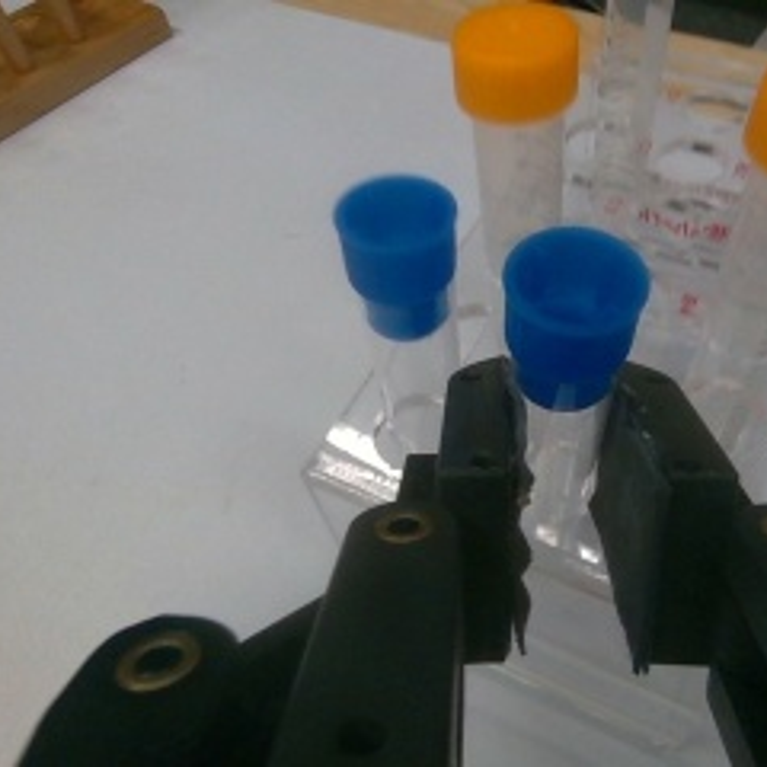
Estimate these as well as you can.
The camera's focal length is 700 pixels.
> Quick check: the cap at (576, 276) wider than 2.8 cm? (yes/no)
No.
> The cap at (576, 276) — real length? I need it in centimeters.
1.9
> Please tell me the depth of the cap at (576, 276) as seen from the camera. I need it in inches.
2.8
